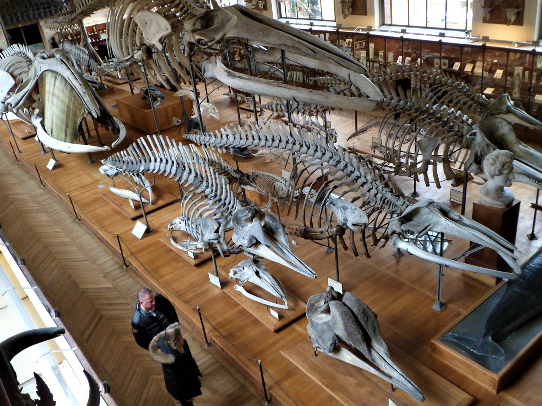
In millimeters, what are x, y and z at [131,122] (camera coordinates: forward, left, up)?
(12934, 3621, 2082)

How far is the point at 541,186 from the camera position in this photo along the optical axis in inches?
226

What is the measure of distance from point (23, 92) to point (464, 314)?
9.34 metres

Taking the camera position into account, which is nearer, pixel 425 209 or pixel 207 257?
pixel 425 209

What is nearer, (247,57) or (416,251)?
(416,251)

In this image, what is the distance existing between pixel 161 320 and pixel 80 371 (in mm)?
2314

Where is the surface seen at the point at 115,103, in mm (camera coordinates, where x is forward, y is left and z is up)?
(15398, 4821, 3070)

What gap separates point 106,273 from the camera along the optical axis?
7.06 meters

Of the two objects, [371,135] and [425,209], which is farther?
[371,135]

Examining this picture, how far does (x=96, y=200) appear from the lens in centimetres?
884

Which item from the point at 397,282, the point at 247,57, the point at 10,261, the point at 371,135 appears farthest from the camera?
the point at 371,135

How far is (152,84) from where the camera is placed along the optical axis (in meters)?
14.6

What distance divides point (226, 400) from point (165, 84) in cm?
530

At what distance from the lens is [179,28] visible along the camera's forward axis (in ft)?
22.0

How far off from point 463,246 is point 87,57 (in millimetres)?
10544

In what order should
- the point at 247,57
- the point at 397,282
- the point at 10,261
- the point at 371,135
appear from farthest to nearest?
the point at 371,135 → the point at 247,57 → the point at 397,282 → the point at 10,261

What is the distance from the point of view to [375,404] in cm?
429

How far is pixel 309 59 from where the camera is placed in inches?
185

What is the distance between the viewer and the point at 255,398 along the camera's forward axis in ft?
15.9

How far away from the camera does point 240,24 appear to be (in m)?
5.14

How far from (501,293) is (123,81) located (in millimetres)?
15861

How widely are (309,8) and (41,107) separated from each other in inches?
398

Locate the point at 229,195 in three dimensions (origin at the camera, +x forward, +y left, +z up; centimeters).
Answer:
(569, 47, 8)
